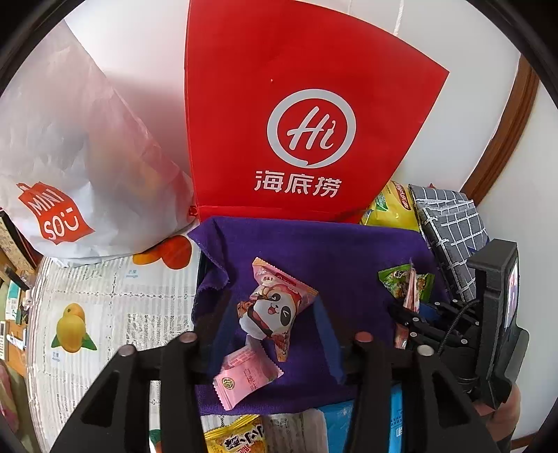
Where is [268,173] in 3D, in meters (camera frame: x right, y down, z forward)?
(-0.008, -0.069, 0.210)

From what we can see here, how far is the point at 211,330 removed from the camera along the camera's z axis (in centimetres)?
7.3

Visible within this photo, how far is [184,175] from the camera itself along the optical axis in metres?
0.261

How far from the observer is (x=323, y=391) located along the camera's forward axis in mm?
169

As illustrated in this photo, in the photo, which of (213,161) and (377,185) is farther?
(377,185)

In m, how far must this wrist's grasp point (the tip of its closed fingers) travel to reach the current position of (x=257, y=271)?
0.087

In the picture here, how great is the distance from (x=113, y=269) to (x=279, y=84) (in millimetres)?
272

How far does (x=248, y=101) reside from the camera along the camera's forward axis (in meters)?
0.144

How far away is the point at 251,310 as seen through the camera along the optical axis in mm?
171

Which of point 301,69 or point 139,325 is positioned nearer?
point 301,69

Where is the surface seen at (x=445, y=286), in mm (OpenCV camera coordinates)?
(279, 73, 266)

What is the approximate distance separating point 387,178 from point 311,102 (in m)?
0.133

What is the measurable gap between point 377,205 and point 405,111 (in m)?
0.168

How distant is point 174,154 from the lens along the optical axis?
27.5 centimetres

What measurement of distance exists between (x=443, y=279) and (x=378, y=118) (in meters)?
0.276

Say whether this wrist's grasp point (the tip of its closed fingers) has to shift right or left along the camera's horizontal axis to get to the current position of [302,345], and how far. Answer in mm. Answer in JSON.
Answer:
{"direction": "right", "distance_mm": 29}

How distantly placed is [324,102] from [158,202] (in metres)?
0.193

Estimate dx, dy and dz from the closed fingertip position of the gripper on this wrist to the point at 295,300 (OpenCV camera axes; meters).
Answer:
(0.017, 0.016, 0.049)

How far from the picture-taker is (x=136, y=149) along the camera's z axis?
0.528 feet

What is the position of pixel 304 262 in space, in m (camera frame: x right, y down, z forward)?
(0.037, 0.026, 0.266)

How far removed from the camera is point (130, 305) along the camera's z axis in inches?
7.68

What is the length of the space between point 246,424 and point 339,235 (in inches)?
9.84

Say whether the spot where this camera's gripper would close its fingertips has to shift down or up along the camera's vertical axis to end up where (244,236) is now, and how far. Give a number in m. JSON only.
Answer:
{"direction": "up", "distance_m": 0.042}

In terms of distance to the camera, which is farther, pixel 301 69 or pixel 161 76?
pixel 161 76

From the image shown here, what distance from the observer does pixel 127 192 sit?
6.33 inches
